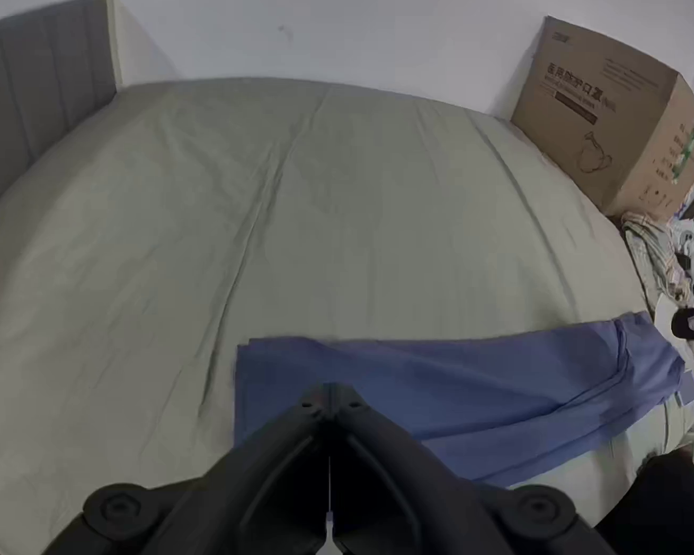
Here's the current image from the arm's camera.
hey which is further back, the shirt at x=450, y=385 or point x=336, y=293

That would be point x=336, y=293.

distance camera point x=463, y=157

About 61.7 cm from the camera.

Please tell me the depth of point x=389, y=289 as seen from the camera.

The camera is 33.5 cm from point x=389, y=289.

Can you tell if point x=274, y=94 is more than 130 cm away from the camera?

no

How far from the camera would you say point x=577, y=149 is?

The camera is 73.0 cm from point x=577, y=149.

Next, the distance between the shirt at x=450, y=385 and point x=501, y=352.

They're about 8.3 cm apart.

